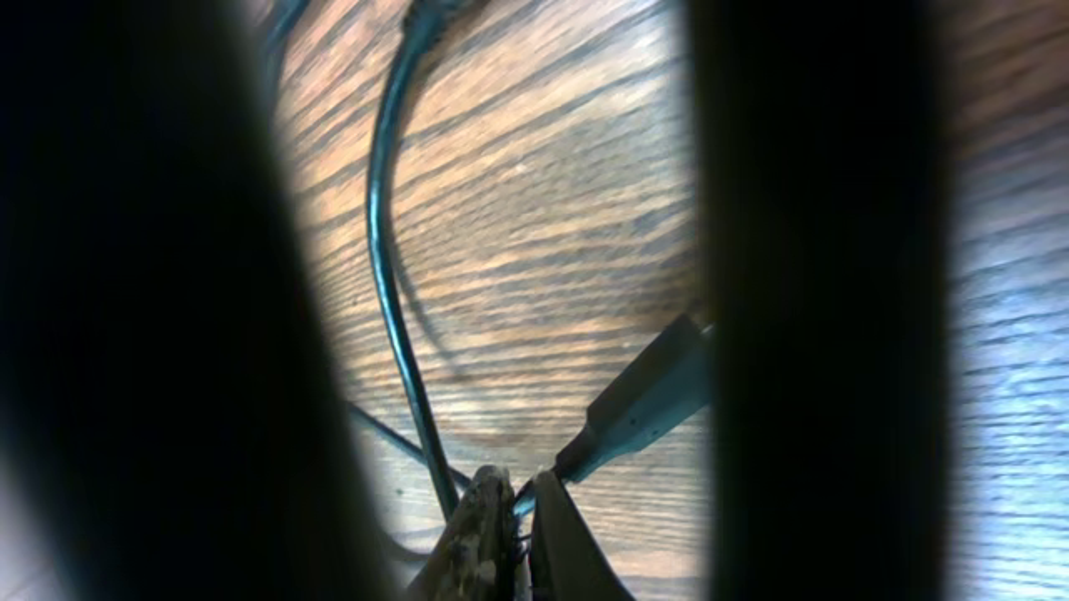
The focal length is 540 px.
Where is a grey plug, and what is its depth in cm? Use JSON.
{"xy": [650, 401], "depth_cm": 11.2}
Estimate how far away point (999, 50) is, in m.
0.061
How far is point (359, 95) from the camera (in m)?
0.117
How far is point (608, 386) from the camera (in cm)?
12.4
